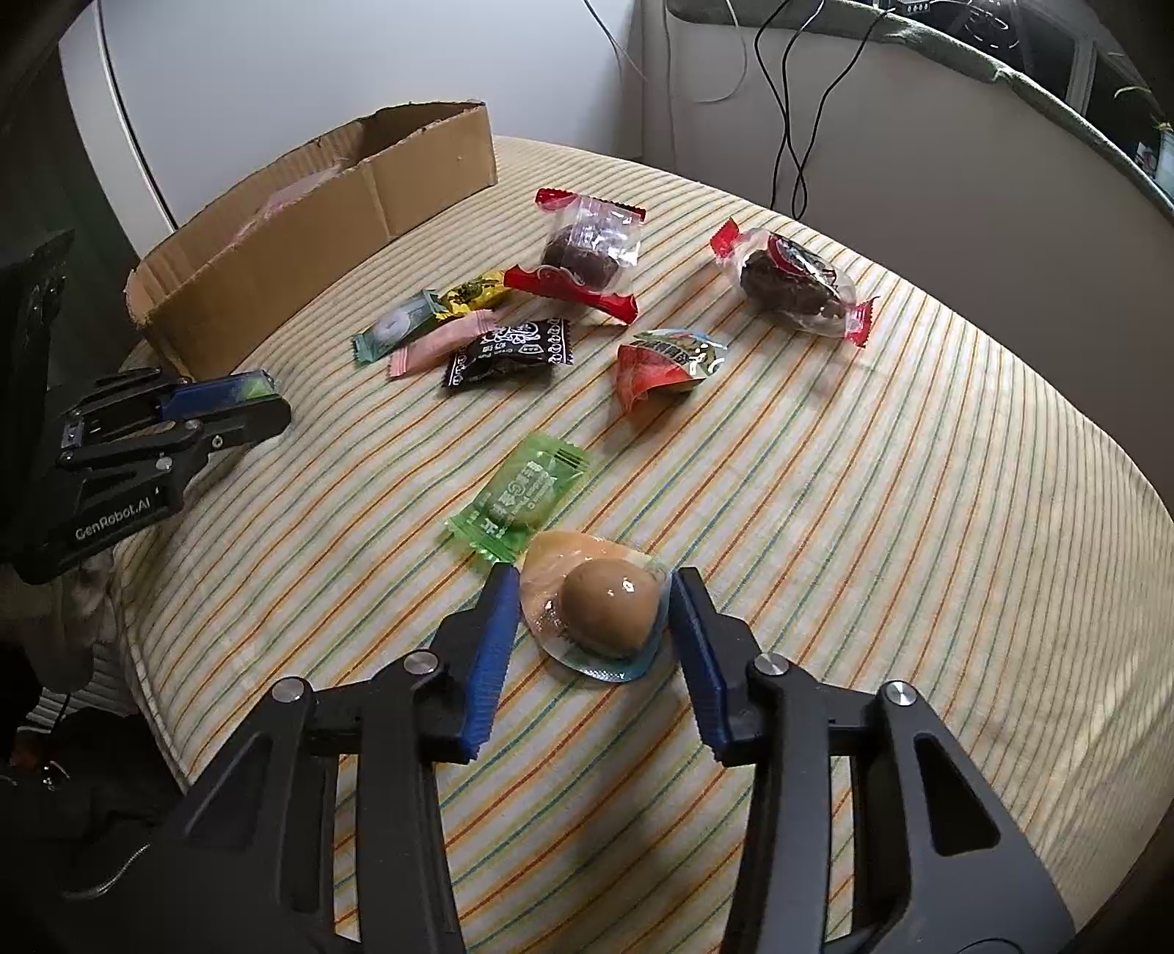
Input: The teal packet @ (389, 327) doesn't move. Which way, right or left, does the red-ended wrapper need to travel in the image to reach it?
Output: left
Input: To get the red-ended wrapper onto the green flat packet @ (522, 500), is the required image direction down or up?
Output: down
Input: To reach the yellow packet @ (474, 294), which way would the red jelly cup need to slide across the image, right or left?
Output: left
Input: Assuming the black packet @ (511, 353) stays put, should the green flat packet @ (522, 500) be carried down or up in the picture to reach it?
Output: up
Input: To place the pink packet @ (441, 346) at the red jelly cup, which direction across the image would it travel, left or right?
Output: right
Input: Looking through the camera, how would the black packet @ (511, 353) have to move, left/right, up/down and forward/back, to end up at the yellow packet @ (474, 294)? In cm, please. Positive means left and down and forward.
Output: (2.3, -3.5, 2.6)
